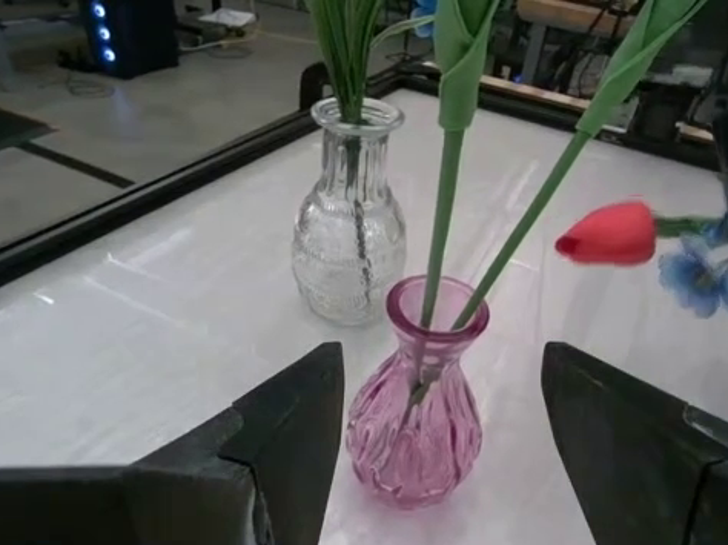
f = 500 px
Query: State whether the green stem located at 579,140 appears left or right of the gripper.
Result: Right
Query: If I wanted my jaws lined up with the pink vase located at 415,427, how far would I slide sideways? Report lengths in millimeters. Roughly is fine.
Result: Left: 4 mm
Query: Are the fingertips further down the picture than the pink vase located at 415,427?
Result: No
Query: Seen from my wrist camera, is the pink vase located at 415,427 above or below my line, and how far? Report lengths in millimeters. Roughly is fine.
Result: Down: 67 mm
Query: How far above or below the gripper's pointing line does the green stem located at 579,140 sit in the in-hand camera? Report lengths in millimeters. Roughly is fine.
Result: Up: 45 mm
